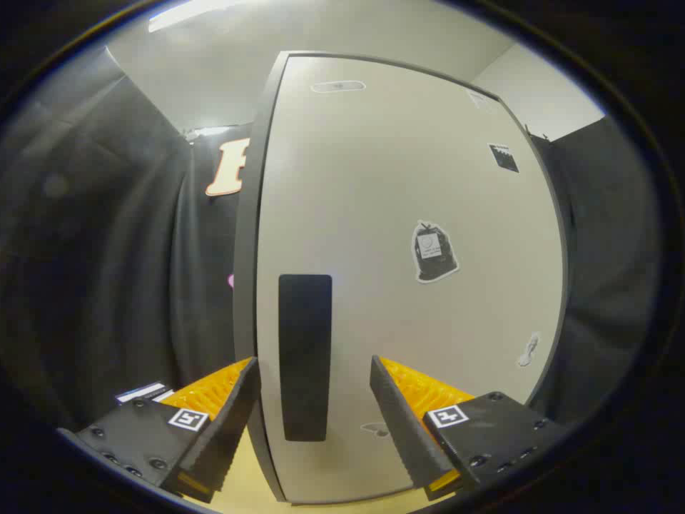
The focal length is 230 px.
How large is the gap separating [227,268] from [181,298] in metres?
0.235

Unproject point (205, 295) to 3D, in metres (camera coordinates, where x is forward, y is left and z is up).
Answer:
(0.664, 0.449, -0.144)

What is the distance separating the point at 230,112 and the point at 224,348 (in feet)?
4.011

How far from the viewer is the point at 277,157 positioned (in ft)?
0.568

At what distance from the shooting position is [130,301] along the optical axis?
52.3 cm

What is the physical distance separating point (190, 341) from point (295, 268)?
76.0 cm

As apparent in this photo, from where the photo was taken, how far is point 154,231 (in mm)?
654

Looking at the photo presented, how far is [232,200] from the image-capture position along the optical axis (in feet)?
2.341

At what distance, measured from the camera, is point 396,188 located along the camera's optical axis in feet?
0.588

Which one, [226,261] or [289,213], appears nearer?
[289,213]

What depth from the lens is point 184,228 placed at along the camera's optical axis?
0.716 m

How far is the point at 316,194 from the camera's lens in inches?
6.74

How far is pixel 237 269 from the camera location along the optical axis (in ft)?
0.542

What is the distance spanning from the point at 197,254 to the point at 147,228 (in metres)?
0.244

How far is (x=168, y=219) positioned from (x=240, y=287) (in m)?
0.818

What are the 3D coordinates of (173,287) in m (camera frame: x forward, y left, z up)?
(0.680, 0.610, -0.121)

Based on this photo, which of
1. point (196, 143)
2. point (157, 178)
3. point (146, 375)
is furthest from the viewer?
point (196, 143)

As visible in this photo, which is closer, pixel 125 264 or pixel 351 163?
pixel 351 163

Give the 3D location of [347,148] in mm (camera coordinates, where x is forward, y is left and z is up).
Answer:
(182, -6, 107)

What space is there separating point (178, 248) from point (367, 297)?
81.6cm

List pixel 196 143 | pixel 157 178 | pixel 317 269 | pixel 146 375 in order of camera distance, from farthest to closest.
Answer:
pixel 196 143
pixel 157 178
pixel 146 375
pixel 317 269

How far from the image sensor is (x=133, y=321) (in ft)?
1.684

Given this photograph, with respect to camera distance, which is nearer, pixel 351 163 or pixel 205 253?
pixel 351 163
